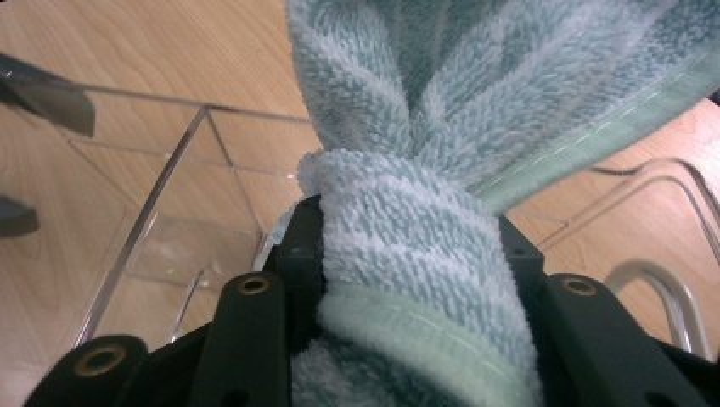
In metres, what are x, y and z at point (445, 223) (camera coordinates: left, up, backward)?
(-0.017, -0.004, -0.071)

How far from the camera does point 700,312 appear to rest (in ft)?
0.780

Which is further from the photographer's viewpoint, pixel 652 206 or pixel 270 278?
pixel 652 206

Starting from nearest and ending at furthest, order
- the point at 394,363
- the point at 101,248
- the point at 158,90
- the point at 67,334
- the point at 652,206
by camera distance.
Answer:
the point at 394,363
the point at 67,334
the point at 101,248
the point at 652,206
the point at 158,90

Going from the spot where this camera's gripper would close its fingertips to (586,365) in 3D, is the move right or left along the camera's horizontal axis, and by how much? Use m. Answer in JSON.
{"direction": "right", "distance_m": 0.024}

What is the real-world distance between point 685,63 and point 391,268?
67 mm

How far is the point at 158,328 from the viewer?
217 mm

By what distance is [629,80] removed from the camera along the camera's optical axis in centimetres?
7.0

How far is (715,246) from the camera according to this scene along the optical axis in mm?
259

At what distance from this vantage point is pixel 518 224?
10.17 inches

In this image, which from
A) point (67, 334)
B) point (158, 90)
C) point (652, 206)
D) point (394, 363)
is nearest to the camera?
point (394, 363)

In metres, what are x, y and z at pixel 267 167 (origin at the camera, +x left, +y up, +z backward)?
(0.067, 0.026, -0.268)

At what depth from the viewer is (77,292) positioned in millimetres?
223

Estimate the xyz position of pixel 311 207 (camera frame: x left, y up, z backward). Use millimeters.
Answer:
(12, -1, -94)

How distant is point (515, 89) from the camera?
0.235 feet

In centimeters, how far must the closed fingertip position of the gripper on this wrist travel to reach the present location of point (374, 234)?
4.1

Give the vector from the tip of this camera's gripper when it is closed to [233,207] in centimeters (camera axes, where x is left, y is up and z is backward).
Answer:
(9.5, 0.3, -14.1)

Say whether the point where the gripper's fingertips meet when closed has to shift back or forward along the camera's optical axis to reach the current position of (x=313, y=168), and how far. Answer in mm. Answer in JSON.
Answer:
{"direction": "back", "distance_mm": 25}

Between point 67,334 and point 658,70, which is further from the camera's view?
point 67,334

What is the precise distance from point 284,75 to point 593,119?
10.77 inches

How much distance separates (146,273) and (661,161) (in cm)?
38.4

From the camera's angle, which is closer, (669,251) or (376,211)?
(376,211)

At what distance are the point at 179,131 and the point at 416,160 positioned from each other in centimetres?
25.3

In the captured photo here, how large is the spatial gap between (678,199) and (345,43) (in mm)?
316

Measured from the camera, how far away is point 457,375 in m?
0.061

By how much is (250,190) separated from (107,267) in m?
0.100

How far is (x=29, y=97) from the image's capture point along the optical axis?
14.8 cm
